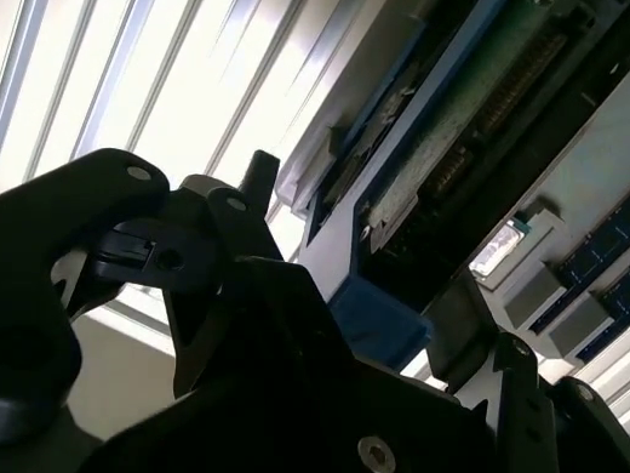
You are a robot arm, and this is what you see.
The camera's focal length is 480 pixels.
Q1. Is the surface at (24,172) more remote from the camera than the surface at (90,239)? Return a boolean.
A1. True

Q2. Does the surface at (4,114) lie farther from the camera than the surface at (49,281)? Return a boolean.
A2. True

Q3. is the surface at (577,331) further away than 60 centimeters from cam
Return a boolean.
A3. False

